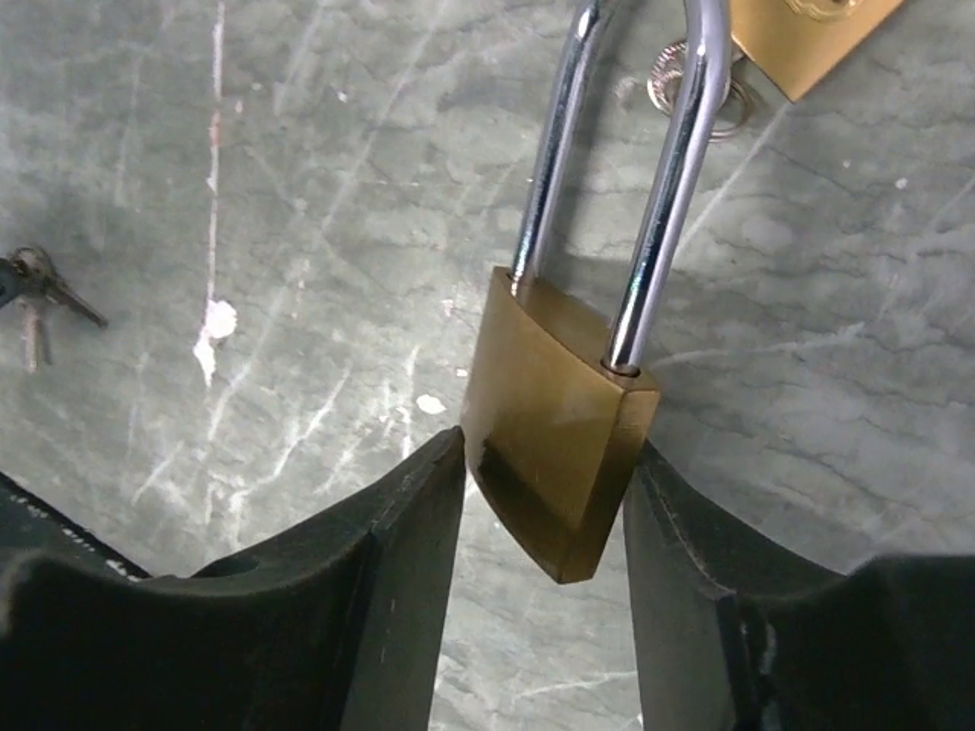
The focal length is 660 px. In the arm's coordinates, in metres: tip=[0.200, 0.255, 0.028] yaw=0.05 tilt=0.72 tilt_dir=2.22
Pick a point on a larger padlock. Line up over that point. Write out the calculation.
Larger padlock: pixel (561, 392)
Spot straight below the gripper: (540, 445)
Offset right in the image ≈ 0.012 m
Offset up in the image ≈ 0.018 m
Image right, in the arm's axes = (cos(yaw), sin(yaw)) = (cos(0.05), sin(0.05)) = (0.999, 0.050)
Image up, in the arm's axes = (-sin(yaw), cos(yaw)) = (-0.050, 0.999)
Move = offset right * image right + offset up * image up = 0.012 * (0.999, 0.050) + 0.018 * (-0.050, 0.999) = (0.011, 0.019) m
Target = tip + move = (0.200, 0.255) + (0.011, 0.019) = (0.211, 0.274) m
Distance to move = sqrt(0.011^2 + 0.019^2) = 0.022 m
Lined up before the move (within 0.02 m)? 0.022 >= 0.02, so no
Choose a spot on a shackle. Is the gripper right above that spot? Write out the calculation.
Shackle: pixel (704, 82)
Spot straight below the gripper: (540, 445)
Offset right in the image ≈ 0.035 m
Offset up in the image ≈ 0.073 m
Image right, in the arm's axes = (cos(yaw), sin(yaw)) = (cos(0.05), sin(0.05)) = (0.999, 0.050)
Image up, in the arm's axes = (-sin(yaw), cos(yaw)) = (-0.050, 0.999)
Move = offset right * image right + offset up * image up = 0.035 * (0.999, 0.050) + 0.073 * (-0.050, 0.999) = (0.031, 0.075) m
Target = tip + move = (0.200, 0.255) + (0.031, 0.075) = (0.231, 0.330) m
Distance to move = sqrt(0.031^2 + 0.075^2) = 0.081 m
Lined up (within 0.02 m)? 0.081 >= 0.02, so no
